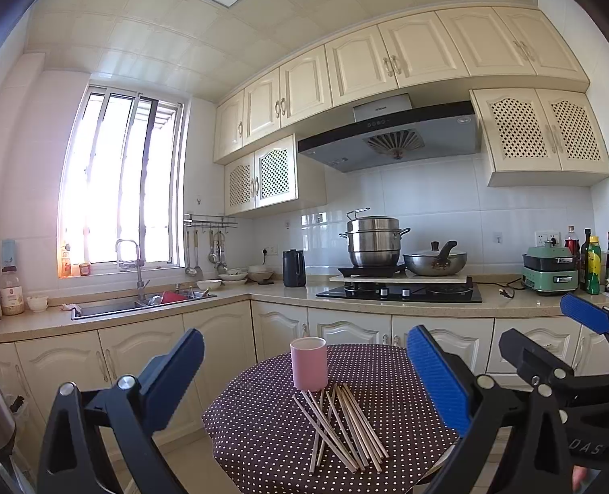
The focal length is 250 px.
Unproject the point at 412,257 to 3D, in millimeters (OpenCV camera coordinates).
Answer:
(477, 43, 1025)

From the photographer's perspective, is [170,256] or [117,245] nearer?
[117,245]

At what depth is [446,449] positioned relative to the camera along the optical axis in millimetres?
235

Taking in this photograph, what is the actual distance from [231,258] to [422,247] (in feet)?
4.644

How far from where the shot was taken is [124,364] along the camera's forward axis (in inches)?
29.28

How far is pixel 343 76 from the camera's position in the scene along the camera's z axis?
1.115 meters

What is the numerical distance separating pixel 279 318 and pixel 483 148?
54.39 inches

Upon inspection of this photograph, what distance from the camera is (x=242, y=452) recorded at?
0.929 ft

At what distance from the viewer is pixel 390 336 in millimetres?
884

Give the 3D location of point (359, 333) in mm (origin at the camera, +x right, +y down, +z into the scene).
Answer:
(230, 359, 967)

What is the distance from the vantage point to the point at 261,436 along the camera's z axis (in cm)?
33.1

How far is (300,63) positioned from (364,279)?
1386 millimetres

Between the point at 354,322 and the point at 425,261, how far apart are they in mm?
399

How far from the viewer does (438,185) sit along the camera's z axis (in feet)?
4.092

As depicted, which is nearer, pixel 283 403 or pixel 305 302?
pixel 283 403

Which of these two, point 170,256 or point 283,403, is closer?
point 283,403

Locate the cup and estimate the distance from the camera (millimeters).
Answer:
(309, 368), 487 millimeters

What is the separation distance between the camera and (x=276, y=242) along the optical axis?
6.657ft
